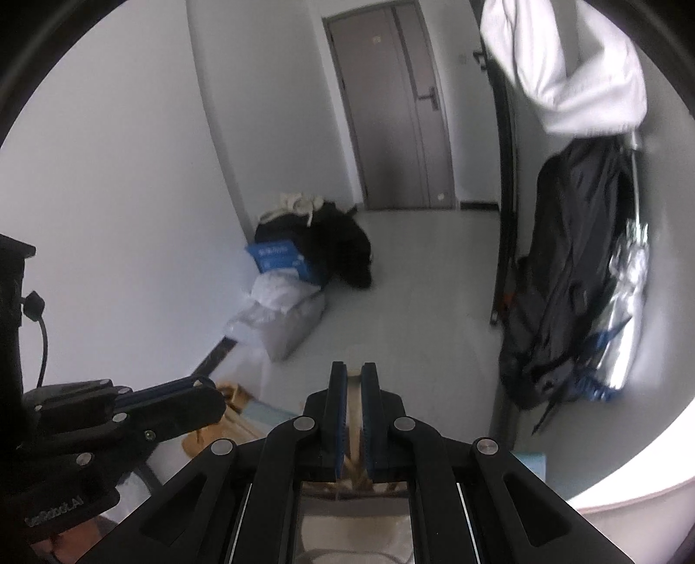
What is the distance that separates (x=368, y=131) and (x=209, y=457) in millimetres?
2488

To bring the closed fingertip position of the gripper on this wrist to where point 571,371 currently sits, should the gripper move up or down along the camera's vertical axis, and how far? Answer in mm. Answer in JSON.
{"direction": "down", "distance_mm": 63}

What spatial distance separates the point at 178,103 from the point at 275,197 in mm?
816

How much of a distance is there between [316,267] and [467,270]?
80.2 cm

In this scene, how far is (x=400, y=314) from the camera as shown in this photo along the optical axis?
117.4 centimetres

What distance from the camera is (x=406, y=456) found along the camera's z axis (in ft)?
0.227

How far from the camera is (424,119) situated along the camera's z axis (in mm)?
1776

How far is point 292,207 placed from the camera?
1208mm

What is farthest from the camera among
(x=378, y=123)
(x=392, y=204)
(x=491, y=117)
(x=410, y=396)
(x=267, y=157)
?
(x=392, y=204)

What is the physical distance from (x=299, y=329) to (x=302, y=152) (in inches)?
49.24

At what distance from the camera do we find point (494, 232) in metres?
1.663

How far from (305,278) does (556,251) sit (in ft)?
3.798

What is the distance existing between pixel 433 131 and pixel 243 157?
153.4 centimetres

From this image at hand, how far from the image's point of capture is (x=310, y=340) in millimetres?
1142

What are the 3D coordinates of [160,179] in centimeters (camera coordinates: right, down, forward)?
(-76.2, -47.8, 76.6)

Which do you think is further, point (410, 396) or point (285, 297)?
point (285, 297)

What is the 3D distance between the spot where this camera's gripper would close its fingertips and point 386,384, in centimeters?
80.8

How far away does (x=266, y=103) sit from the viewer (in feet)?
3.996

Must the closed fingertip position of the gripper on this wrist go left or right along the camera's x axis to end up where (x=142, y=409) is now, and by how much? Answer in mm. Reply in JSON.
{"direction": "left", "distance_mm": 85}

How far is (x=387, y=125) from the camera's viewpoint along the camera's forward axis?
6.301 feet

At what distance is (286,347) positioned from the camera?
1.056 meters

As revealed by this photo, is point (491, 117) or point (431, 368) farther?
point (491, 117)

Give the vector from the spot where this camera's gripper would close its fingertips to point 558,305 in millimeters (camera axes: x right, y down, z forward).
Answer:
(259, -30, 140)

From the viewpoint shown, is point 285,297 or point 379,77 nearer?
point 285,297

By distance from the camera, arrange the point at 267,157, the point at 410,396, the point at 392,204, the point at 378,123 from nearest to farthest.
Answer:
the point at 410,396 < the point at 267,157 < the point at 378,123 < the point at 392,204

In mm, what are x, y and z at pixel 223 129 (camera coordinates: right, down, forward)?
(-645, -842, 1004)

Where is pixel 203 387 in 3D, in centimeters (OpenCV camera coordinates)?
(-6.6, 3.8, 10.0)
